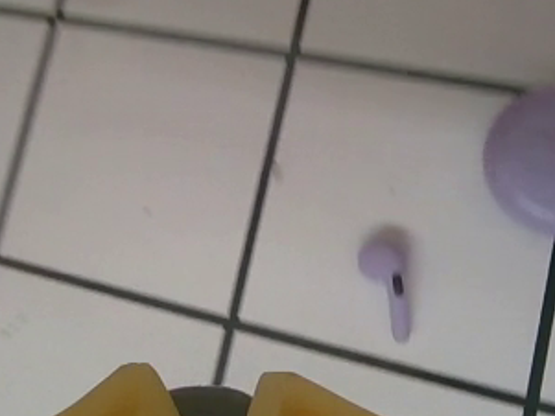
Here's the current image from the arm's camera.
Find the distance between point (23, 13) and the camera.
~28.8 cm.
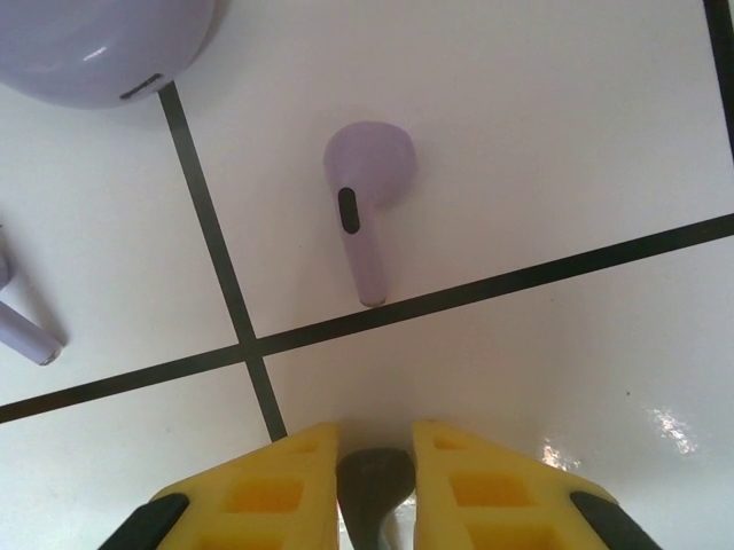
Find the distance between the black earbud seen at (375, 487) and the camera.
~9.1 cm.
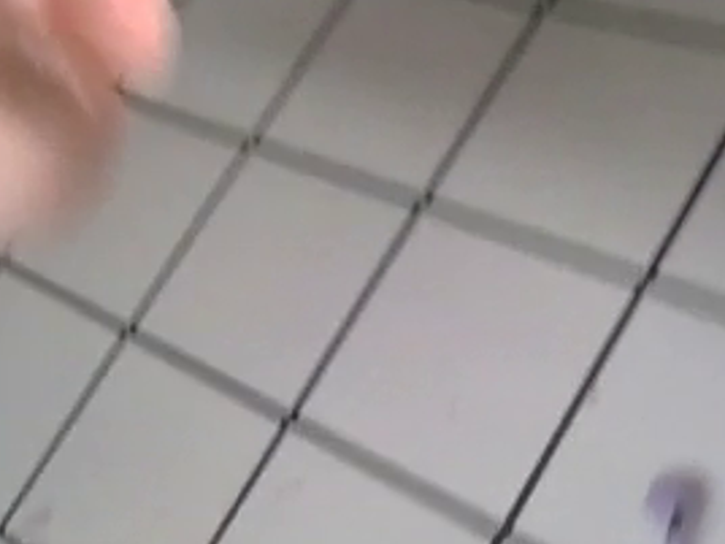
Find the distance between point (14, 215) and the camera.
~15.2 cm.
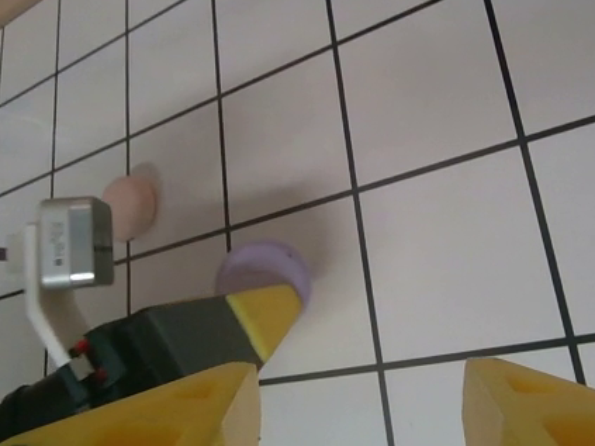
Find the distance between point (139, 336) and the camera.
~24.5 cm.
